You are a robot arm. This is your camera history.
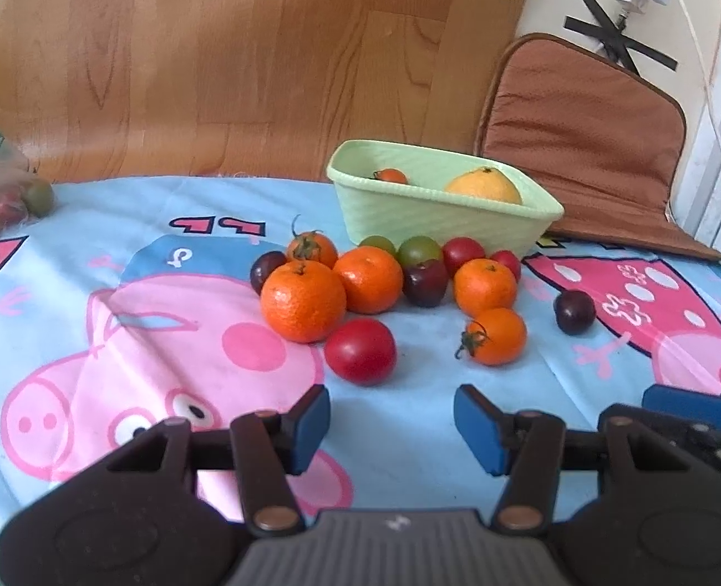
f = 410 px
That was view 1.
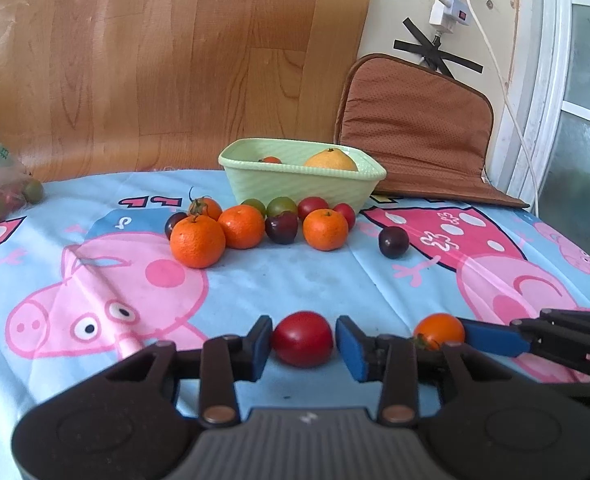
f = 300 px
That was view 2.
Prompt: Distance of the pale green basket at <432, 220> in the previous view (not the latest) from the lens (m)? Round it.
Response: 0.27 m.

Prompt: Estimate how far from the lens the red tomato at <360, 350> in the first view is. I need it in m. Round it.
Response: 0.17 m.

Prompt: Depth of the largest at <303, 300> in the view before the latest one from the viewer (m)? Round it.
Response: 0.19 m.

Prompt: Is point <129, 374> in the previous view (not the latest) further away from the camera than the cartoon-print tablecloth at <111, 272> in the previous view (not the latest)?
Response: Nope.

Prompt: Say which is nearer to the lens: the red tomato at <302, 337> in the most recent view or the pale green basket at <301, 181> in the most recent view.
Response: The red tomato.

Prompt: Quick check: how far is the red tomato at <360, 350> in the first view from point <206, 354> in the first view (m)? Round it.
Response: 0.08 m.

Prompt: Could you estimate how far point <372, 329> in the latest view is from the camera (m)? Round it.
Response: 0.18 m.

